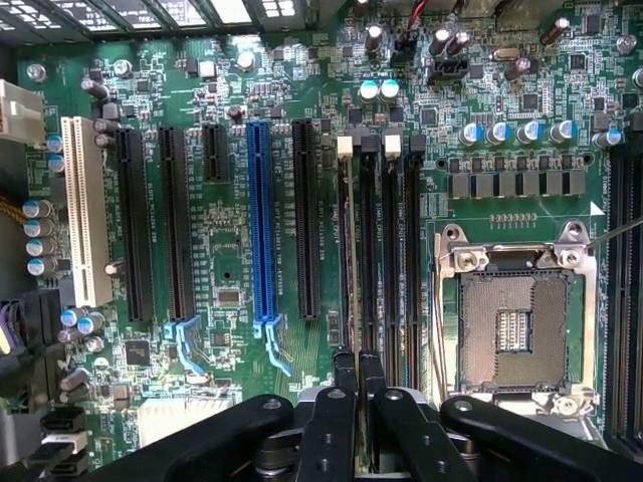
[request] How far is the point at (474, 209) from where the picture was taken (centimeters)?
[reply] 18.2
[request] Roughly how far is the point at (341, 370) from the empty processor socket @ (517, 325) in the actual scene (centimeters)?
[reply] 10.1
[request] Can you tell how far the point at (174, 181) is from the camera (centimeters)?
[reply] 18.0
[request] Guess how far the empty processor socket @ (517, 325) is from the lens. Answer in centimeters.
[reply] 18.4
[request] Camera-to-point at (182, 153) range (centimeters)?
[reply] 18.4
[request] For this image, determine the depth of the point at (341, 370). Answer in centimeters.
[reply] 13.2
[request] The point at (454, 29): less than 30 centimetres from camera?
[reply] yes
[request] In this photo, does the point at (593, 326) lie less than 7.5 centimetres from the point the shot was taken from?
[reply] no
